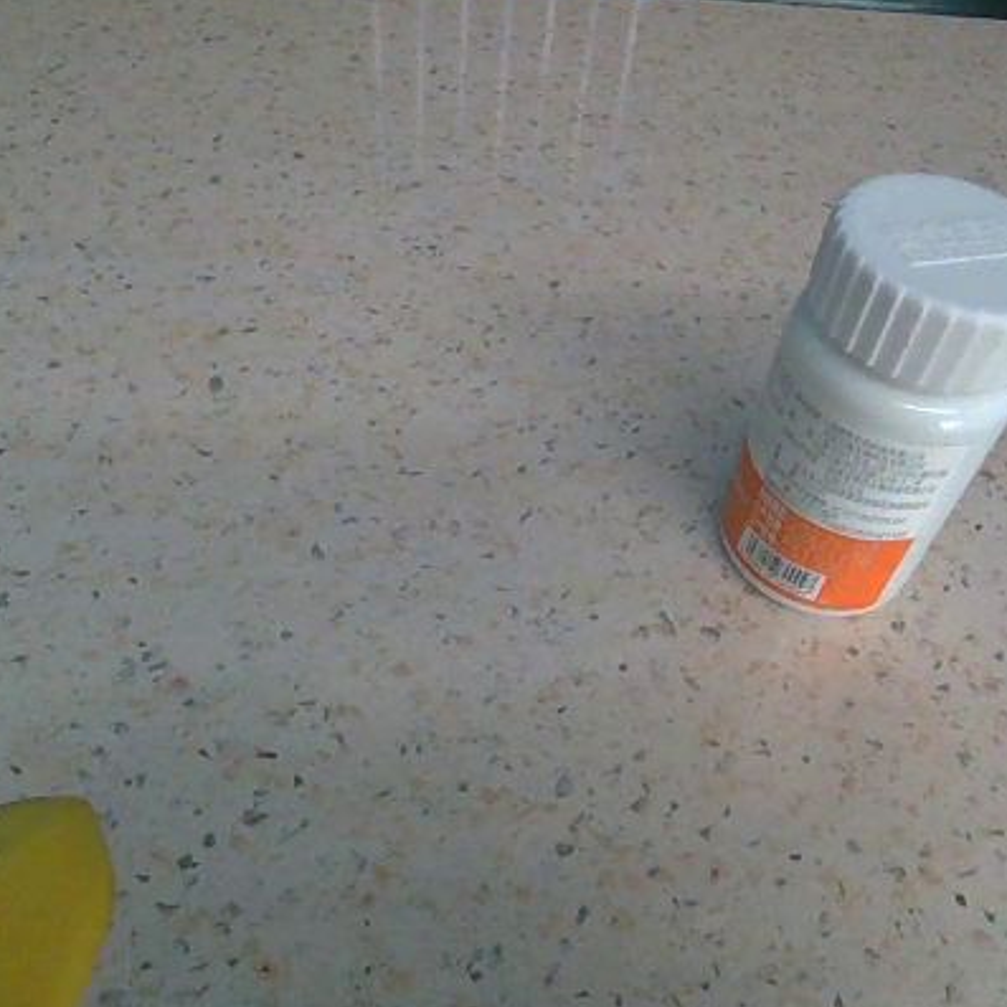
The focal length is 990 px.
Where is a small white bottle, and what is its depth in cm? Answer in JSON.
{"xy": [937, 298], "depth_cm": 15.1}
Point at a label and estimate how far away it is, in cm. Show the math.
Location: (823, 523)
Endpoints: (740, 461), (913, 538)
Size in the image = sqrt((913 - 740)**2 + (538 - 461)**2) = 189 px
Actual size ~ 3.7 cm
Distance = focal length * actual size / size in the image = 990 * 3.7 / 189 = 19.4 cm
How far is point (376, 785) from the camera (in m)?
0.17
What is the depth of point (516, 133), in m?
0.33
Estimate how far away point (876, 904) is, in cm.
17.0
